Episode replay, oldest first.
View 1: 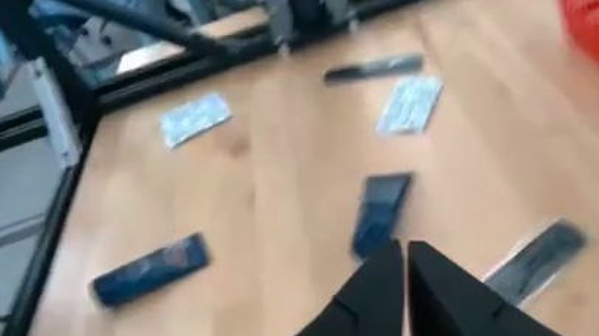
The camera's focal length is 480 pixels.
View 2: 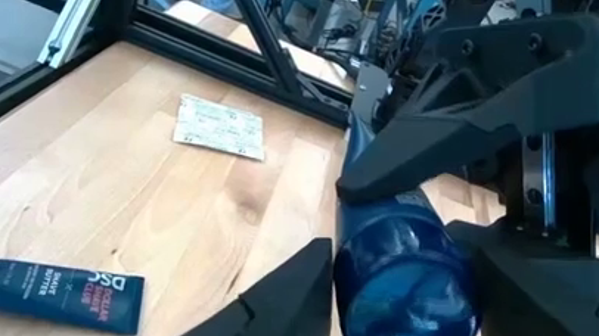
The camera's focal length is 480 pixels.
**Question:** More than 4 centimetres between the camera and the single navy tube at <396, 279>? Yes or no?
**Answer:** Yes

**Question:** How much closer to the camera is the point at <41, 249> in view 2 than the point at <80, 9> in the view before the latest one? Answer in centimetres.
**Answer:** 32.9 centimetres

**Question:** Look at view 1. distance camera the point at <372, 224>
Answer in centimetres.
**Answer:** 39.7 centimetres

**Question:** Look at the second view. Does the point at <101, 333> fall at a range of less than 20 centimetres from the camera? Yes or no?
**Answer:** No

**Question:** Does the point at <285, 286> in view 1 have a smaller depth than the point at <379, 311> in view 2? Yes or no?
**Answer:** No

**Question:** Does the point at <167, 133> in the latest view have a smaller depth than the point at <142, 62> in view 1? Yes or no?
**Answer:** Yes

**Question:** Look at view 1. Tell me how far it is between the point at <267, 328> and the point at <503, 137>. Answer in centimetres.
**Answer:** 27.9 centimetres

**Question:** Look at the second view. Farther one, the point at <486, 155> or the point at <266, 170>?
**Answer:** The point at <266, 170>

